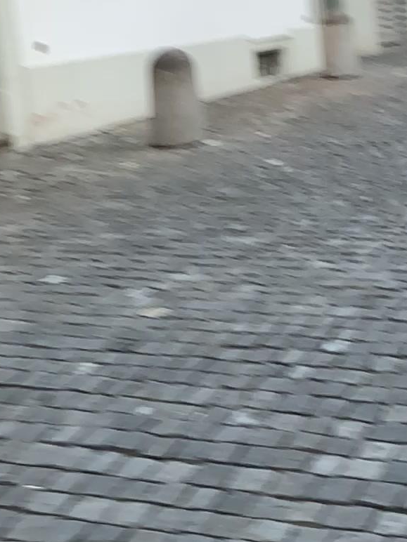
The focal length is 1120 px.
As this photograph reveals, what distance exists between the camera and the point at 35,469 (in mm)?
3049

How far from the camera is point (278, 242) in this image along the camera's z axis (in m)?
4.97

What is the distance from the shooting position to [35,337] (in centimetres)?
407

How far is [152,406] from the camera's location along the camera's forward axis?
11.1 ft

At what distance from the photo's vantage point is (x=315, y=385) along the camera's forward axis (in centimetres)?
341
